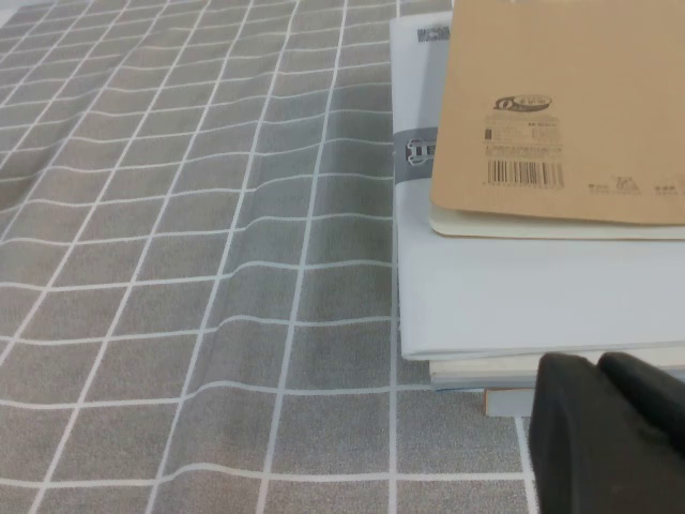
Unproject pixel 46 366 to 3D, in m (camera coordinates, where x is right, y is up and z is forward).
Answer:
(-0.143, -0.050, 0.323)

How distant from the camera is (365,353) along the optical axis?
29.1 cm

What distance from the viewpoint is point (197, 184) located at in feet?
1.392

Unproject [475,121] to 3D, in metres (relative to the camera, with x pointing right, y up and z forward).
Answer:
(0.063, 0.065, 0.295)

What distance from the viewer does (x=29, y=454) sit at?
0.284 meters

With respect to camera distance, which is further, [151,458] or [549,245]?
[151,458]

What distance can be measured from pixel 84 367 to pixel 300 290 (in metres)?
0.111

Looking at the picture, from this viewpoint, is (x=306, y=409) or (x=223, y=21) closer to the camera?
(x=306, y=409)

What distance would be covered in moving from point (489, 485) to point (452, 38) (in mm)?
241

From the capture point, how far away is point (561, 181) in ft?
0.845

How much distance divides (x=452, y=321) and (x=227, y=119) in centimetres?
31.2

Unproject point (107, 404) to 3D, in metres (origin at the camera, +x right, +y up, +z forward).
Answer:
(-0.105, -0.064, 0.299)

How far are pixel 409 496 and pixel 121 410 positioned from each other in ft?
0.451

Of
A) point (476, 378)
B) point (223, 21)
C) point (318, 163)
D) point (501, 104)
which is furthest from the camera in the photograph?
point (223, 21)

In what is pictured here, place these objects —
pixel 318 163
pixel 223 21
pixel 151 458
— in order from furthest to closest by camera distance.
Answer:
pixel 223 21 → pixel 318 163 → pixel 151 458

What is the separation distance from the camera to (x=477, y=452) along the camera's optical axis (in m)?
0.248

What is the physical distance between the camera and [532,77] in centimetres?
32.0

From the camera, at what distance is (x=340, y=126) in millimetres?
441

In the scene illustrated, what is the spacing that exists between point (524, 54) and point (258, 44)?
307 millimetres

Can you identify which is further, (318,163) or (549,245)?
(318,163)

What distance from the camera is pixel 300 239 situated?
1.174 feet

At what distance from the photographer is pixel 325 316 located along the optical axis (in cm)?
31.2

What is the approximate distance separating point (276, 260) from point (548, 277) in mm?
156
